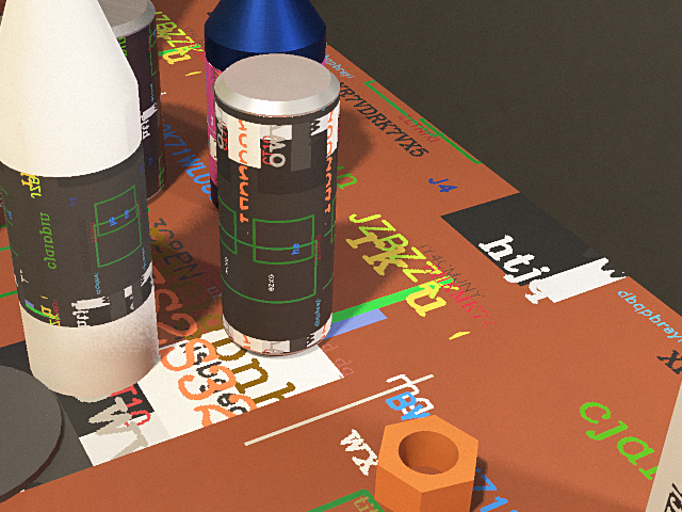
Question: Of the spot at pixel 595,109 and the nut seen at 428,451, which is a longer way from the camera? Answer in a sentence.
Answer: Between the nut seen at 428,451 and the spot at pixel 595,109, the one that lies farther from the camera is the spot at pixel 595,109.

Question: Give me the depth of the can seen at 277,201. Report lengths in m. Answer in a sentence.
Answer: In this image, the depth of the can seen at 277,201 is roughly 0.469 m.

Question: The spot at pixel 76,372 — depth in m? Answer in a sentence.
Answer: Relative to the camera, the spot at pixel 76,372 sits at a depth of 0.488 m.

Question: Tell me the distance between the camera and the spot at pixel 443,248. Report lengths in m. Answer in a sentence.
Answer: Measured from the camera, the spot at pixel 443,248 is 0.602 m away.

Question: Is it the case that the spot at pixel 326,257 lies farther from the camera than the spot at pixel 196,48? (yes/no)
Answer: No.

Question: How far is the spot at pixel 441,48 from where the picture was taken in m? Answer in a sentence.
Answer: In this image, the depth of the spot at pixel 441,48 is roughly 1.216 m.

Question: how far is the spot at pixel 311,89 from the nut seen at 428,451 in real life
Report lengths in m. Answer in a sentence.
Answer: Going straight from the nut seen at 428,451 to the spot at pixel 311,89 covers 0.158 m.

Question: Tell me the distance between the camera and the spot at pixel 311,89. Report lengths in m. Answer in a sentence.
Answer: Judging by eye, the spot at pixel 311,89 is 0.456 m from the camera.

